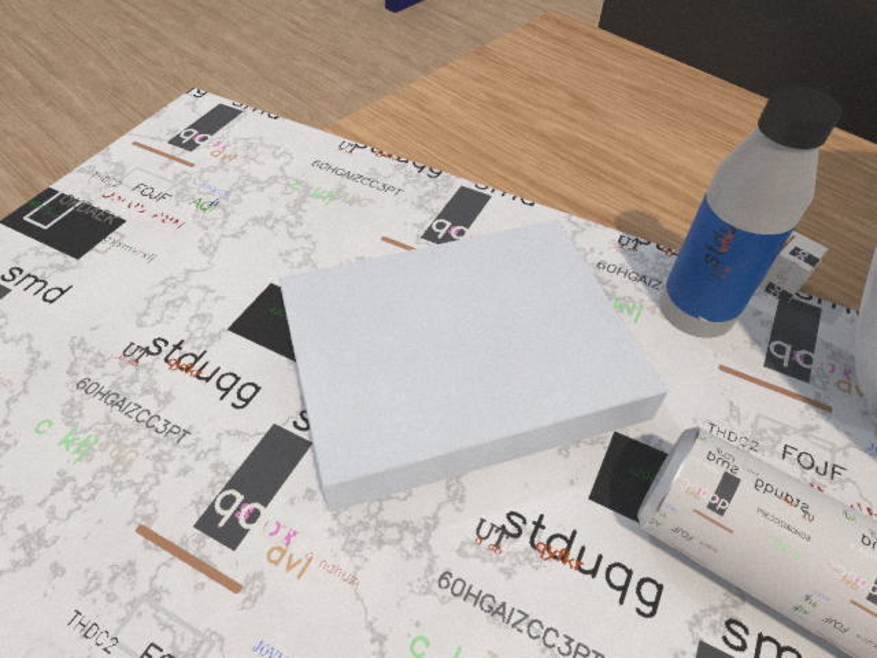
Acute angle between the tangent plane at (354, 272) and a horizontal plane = 0°
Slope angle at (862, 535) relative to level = 10°
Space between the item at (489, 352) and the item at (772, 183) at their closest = 0.044 m
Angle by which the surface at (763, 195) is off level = 70°
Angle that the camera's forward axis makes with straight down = 38°
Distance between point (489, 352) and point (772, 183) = 0.155 m
